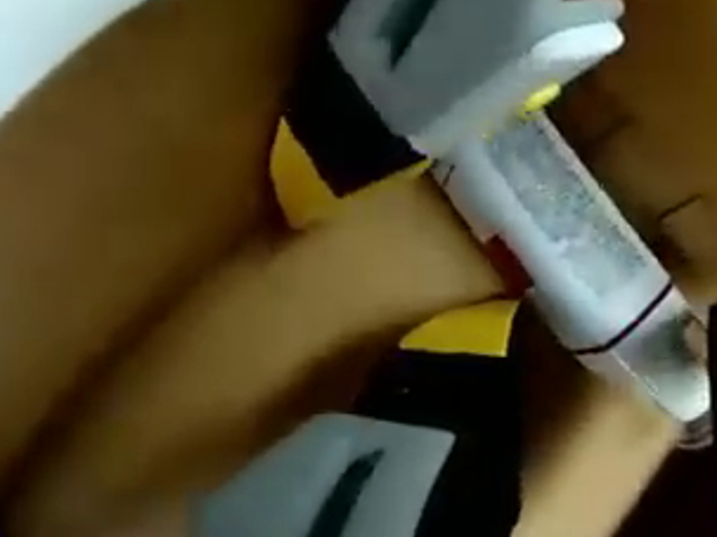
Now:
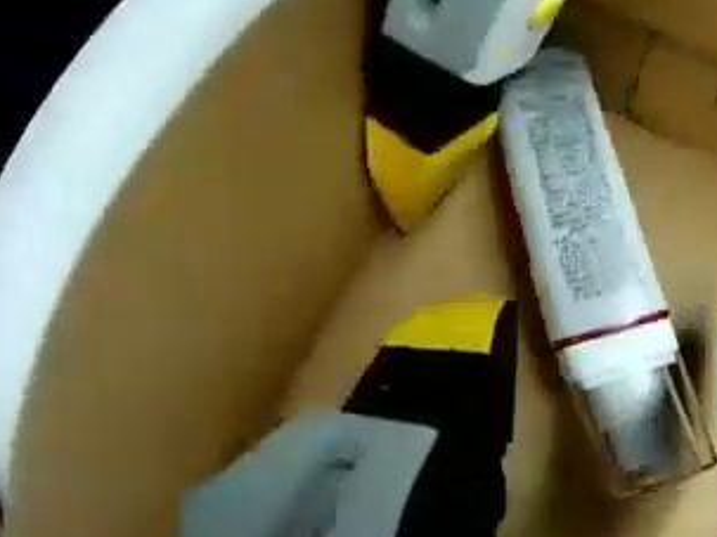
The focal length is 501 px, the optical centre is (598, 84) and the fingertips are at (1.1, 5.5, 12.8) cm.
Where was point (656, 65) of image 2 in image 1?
[616, 149]
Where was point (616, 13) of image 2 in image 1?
[595, 80]
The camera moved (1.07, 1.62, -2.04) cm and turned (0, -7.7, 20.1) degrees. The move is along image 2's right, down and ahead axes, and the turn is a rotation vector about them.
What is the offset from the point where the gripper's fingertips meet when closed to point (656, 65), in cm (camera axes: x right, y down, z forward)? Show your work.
In image 1: (616, 149)
Lens distortion: small
Without the rotation = (616, 149) rotated by (0, 7.7, -20.1) degrees = (705, 128)
Disparity in y = 128 − 65 = 63 px
Pixels from centre = 128 − 84 = 44 px
Depth = (focal length × move down − pixels from centre × move ahead) / disparity = (501 × 1.62 − 44 × (-2.04)) / 63 = (811.62 − (-89.76)) / 63 = 901.38 / 63 = 14.3 cm
Right of the camera = (x − centre x) × depth / focal length = (656 − 598) × 14.3 / 501 = 1.7 cm
Down from the camera = (y − centre y) × depth / focal length = (65 − 84) × 14.3 / 501 = -0.5 cm
From the fingertips = (right, down, depth) − fingertips = (1.7, -0.5, 14.3) − (1.1, 5.5, 12.8) = (0.6, -6.0, 1.5) cm
Is that point where the fingertips would close? no
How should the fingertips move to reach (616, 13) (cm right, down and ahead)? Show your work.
In image 1: (595, 80)
Lens distortion: small
Without the rotation = (595, 80) rotated by (0, 7.7, -20.1) degrees = (660, 69)
Disparity in y = 69 − 13 = 56 px
Pixels from centre = 69 − 84 = -15 px
Depth = (focal length × move down − pixels from centre × move ahead) / disparity = (501 × 1.62 − (-15) × (-2.04)) / 56 = (811.62 − 30.6) / 56 = 781.02 / 56 = 13.9 cm
Right of the camera = (x − centre x) × depth / focal length = (616 − 598) × 13.9 / 501 = 0.5 cm
Down from the camera = (y − centre y) × depth / focal length = (13 − 84) × 13.9 / 501 = -2.0 cm
From the fingertips = (right, down, depth) − fingertips = (0.5, -2.0, 13.9) − (1.1, 5.5, 12.8) = (-0.6, -7.5, 1.1) cm
Is that point where the fingertips would close? no
